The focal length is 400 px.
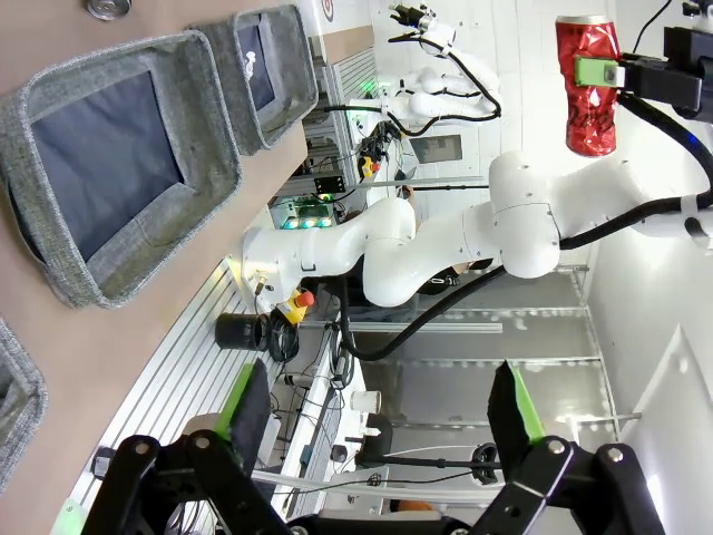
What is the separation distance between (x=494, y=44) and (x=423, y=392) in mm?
2793

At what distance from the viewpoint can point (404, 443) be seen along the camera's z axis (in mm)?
2866

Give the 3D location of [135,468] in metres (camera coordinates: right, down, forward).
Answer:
(-0.055, 0.048, 0.080)

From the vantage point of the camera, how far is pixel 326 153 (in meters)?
1.93

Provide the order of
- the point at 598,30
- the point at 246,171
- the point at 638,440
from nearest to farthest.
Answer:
the point at 598,30 → the point at 246,171 → the point at 638,440

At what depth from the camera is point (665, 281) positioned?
6.974ft

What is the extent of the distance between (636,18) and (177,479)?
3.24 m

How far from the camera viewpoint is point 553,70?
2633 millimetres

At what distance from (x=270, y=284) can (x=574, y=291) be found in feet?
11.66

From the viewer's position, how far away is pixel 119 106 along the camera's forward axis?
14.99 inches

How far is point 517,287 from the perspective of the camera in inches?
148.71

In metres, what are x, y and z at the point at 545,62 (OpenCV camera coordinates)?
(1.428, -1.613, 2.608)

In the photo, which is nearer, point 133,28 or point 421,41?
point 133,28

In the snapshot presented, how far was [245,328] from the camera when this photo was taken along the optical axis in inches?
32.95

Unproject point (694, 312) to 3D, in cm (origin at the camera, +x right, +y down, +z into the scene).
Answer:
(193.8, 23.4, 176.4)

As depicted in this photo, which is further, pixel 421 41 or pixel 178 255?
pixel 421 41

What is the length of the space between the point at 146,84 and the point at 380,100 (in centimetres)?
150.7

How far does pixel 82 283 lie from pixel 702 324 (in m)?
2.59

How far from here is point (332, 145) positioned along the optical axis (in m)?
1.90

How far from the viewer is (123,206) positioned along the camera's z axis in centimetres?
40.4

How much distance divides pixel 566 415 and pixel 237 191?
10.481ft

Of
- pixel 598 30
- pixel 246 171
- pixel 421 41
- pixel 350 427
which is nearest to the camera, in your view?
pixel 598 30

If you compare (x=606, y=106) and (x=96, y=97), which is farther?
(x=96, y=97)
